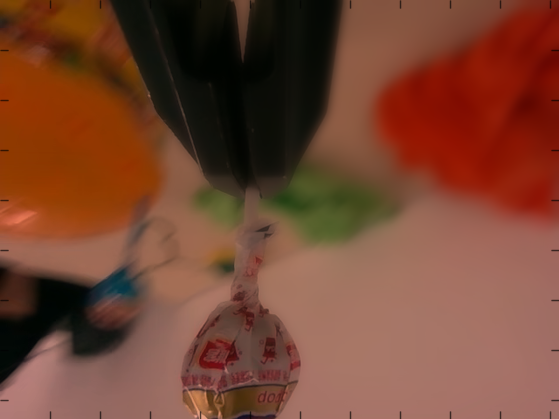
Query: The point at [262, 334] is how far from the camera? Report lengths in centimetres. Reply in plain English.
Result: The camera's distance to the point at [262, 334] comes out to 9.4 centimeters.
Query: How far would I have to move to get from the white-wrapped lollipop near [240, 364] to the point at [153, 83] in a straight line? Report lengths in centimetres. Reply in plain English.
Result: Measured point to point, the white-wrapped lollipop near [240, 364] and the point at [153, 83] are 7.0 centimeters apart.
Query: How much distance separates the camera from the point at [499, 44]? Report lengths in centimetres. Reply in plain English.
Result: Looking through the camera, the point at [499, 44] is about 30.5 centimeters away.
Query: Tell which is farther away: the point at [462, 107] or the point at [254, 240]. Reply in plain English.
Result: Between the point at [254, 240] and the point at [462, 107], the one that lies farther from the camera is the point at [462, 107].
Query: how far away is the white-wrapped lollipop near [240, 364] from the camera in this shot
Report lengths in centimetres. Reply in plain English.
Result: The distance from the camera to the white-wrapped lollipop near [240, 364] is 8.9 centimeters.
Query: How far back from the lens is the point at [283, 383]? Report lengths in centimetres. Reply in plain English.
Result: The point at [283, 383] sits 9.3 centimeters from the camera.
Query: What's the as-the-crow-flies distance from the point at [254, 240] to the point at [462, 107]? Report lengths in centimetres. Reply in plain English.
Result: Measured point to point, the point at [254, 240] and the point at [462, 107] are 32.3 centimeters apart.
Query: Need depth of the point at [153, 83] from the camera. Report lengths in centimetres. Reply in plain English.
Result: The point at [153, 83] has a depth from the camera of 6.1 centimeters.
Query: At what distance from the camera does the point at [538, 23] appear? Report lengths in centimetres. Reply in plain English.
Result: The estimated depth of the point at [538, 23] from the camera is 29.4 centimeters.
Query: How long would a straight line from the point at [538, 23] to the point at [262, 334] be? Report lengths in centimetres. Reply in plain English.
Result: The point at [538, 23] and the point at [262, 334] sit about 36.0 centimeters from each other.
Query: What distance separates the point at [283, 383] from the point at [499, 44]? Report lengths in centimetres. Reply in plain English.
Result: Between the point at [283, 383] and the point at [499, 44], the distance is 34.8 centimeters.
